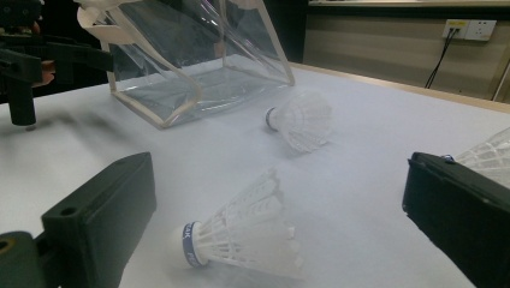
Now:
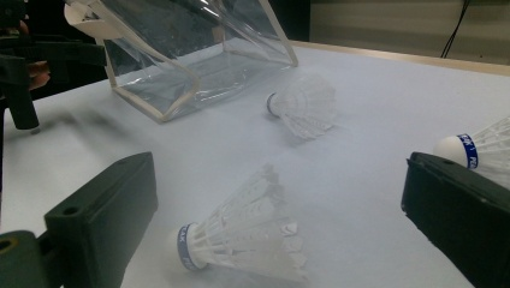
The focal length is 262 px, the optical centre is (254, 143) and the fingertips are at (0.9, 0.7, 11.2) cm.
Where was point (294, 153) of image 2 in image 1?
[291, 164]
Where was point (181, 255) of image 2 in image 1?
[185, 250]
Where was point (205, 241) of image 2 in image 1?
[210, 237]
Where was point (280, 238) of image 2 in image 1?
[285, 234]
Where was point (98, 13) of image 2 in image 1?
[113, 19]
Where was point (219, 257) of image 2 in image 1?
[222, 254]
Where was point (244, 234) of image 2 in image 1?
[251, 230]
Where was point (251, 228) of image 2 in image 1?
[259, 224]
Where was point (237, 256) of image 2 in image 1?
[240, 252]
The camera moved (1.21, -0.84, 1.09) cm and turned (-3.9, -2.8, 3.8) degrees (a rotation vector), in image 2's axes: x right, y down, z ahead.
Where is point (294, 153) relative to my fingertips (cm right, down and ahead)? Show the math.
Same point in image 1: (291, 164)
Lens distortion: small
Without the rotation = (291, 164) rotated by (3.9, 2.8, -3.8) degrees = (305, 143)
Parallax in x = 305 − 294 = 11 px
Pixels from centre = 305 − 254 = 51 px
Depth = (focal length × move right − pixels from centre × move ahead) ÷ parallax = (262 × 1.21 − 51 × 1.09) ÷ 11 = (317.02 − 55.59) ÷ 11 = 261.43 ÷ 11 = 23.8 cm
Right of the camera = (x − centre x) × depth ÷ focal length = (294 − 254) × 23.8 ÷ 262 = 3.6 cm
Down from the camera = (y − centre y) × depth ÷ focal length = (153 − 143) × 23.8 ÷ 262 = 0.9 cm
Offset = (right, down, depth) − fingertips = (3.6, 0.9, 23.8) − (0.9, 0.7, 11.2) = (2.7, 0.2, 12.6) cm
If I closed now, would that point be between the fingertips? no
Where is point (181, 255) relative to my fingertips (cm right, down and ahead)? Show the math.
Same point in image 1: (185, 250)
Lens distortion: small
Without the rotation = (185, 250) rotated by (3.9, 2.8, -3.8) degrees = (206, 232)
Parallax in x = 206 − 181 = 25 px
Pixels from centre = 206 − 254 = -48 px
Depth = (focal length × move right − pixels from centre × move ahead) ÷ parallax = (262 × 1.21 − (-48) × 1.09) ÷ 25 = (317.02 − (-52.32)) ÷ 25 = 369.34 ÷ 25 = 14.8 cm
Right of the camera = (x − centre x) × depth ÷ focal length = (181 − 254) × 14.8 ÷ 262 = -4.1 cm
Down from the camera = (y − centre y) × depth ÷ focal length = (255 − 143) × 14.8 ÷ 262 = 6.3 cm
Offset = (right, down, depth) − fingertips = (-4.1, 6.3, 14.8) − (0.9, 0.7, 11.2) = (-5.0, 5.6, 3.6) cm
If I closed now, would that point be between the fingertips? no
